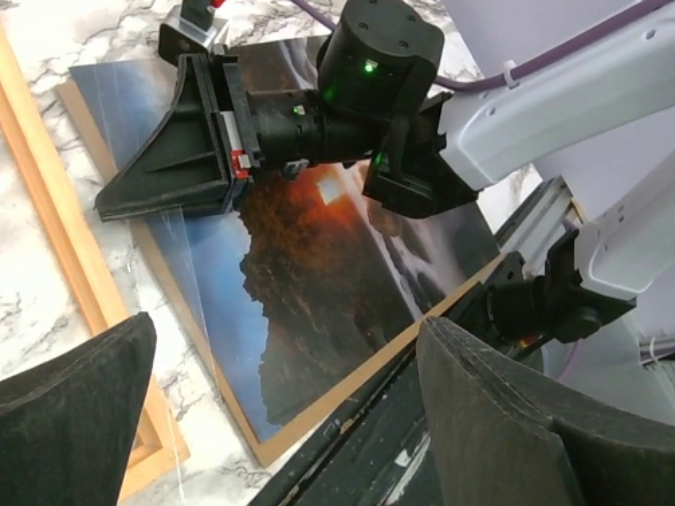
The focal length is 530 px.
What's the camera's distance to the point at (159, 113)? Reply in plain English.
=> That's 395 millimetres.
Camera distance of the point at (23, 82)? Reply in plain English.
=> Depth: 322 millimetres.
Please estimate how far the point at (23, 82) lies from the point at (405, 415). Reply in plain English.
=> I get 393 millimetres.
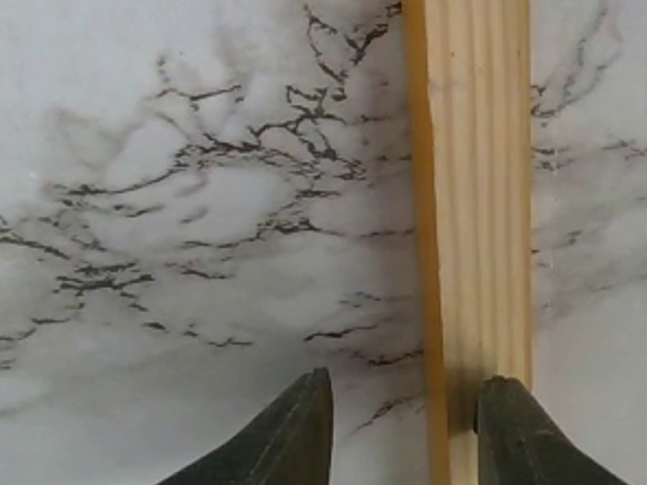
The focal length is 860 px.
What's the camera's distance to the point at (417, 380)? Reply in plain English.
=> That's 169 millimetres.
Camera distance of the point at (621, 16)? Reply in plain English.
=> Depth: 150 millimetres.
Please estimate how far the point at (621, 16) lies from the point at (509, 288). Reply in plain English.
=> I get 54 millimetres.
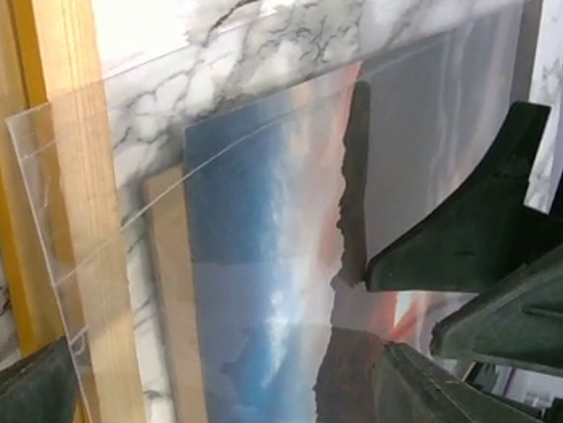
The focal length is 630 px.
What's the camera's distance to the point at (295, 2)? Reply in plain English.
=> That's 227 millimetres.
Camera distance of the point at (388, 177)? Reply in plain English.
=> Depth: 317 millimetres.
Please estimate how far the point at (171, 373) lies from the point at (423, 415). Reply in plain English.
=> I get 118 millimetres.
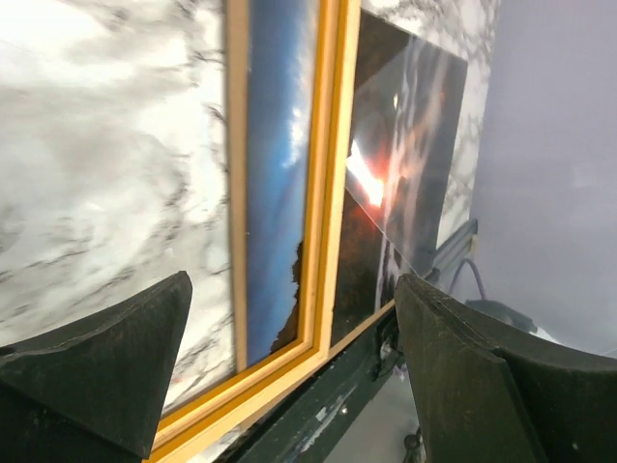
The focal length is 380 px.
What's the camera's distance to the point at (333, 68)? Reply in plain English.
=> That's 268 millimetres.
Camera distance of the point at (164, 276)? Reply in plain English.
=> Depth: 209 millimetres.
Please estimate how far the point at (333, 68) lies from the point at (164, 276). Reply in plain English.
=> I get 180 millimetres.
